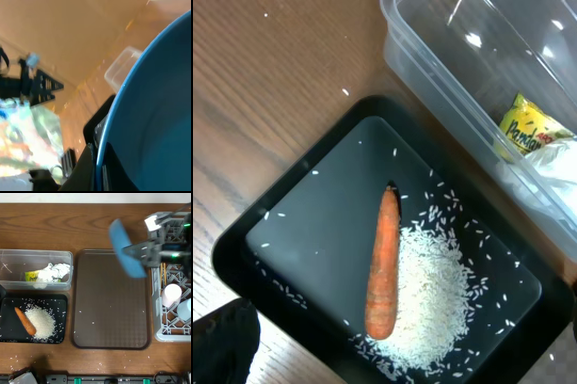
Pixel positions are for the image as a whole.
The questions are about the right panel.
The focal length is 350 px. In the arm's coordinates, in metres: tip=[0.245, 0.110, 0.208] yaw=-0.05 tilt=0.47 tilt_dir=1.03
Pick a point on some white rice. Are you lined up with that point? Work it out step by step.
White rice: pixel (427, 288)
Going straight down, the gripper lands at: (354, 218)
Gap right in the image ~ 0.066 m
Gap up in the image ~ -0.067 m
Image right, in the arm's axes = (cos(yaw), sin(yaw)) = (cos(-0.05), sin(-0.05)) = (0.999, -0.050)
Image up, in the arm's axes = (-sin(yaw), cos(yaw)) = (0.050, 0.999)
Move = gap right * image right + gap up * image up = 0.066 * (0.999, -0.050) + (-0.067) * (0.050, 0.999) = (0.063, -0.070) m
Target = tip + move = (0.245, 0.110) + (0.063, -0.070) = (0.308, 0.040) m
Length of the move = sqrt(0.063**2 + (-0.070)**2) = 0.094 m
Lined up (within 0.02 m)? 0.094 >= 0.02, so no
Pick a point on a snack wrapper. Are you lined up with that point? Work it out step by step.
Snack wrapper: pixel (529, 130)
Going straight down, the gripper lands at: (354, 218)
Gap right in the image ~ 0.161 m
Gap up in the image ~ 0.082 m
Image right, in the arm's axes = (cos(yaw), sin(yaw)) = (cos(-0.05), sin(-0.05)) = (0.999, -0.050)
Image up, in the arm's axes = (-sin(yaw), cos(yaw)) = (0.050, 0.999)
Move = gap right * image right + gap up * image up = 0.161 * (0.999, -0.050) + 0.082 * (0.050, 0.999) = (0.165, 0.074) m
Target = tip + move = (0.245, 0.110) + (0.165, 0.074) = (0.410, 0.184) m
Length of the move = sqrt(0.165**2 + 0.074**2) = 0.181 m
Lined up (within 0.02 m)? 0.181 >= 0.02, so no
